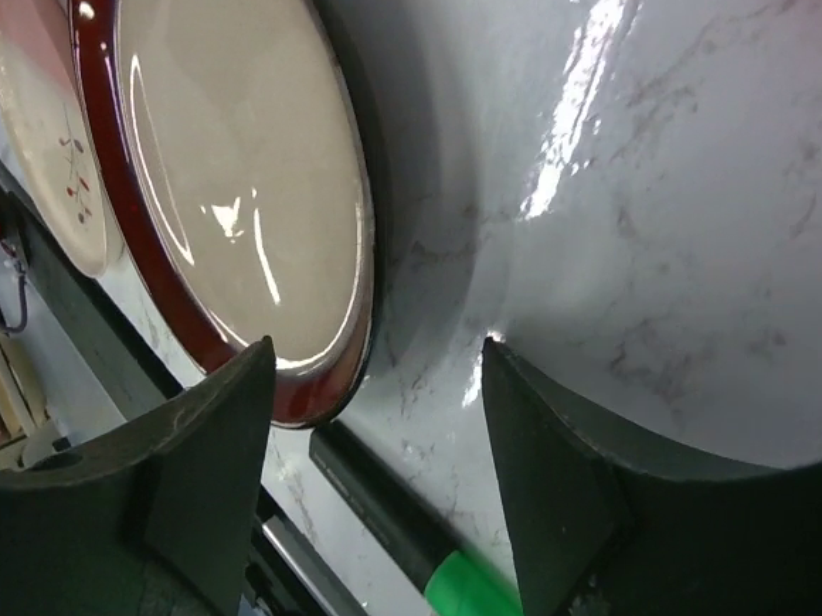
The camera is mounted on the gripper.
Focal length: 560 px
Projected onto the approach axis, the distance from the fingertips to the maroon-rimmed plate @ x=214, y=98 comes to 113mm.
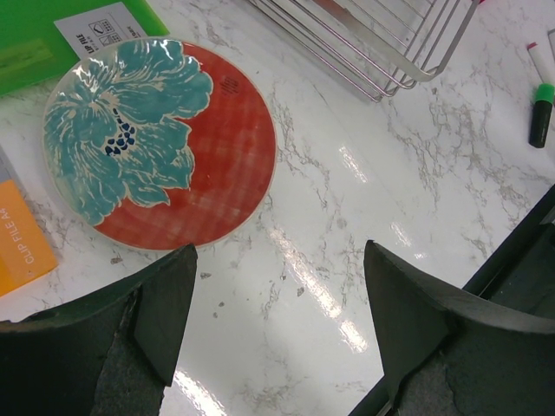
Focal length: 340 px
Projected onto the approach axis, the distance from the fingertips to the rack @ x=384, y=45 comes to 244mm.
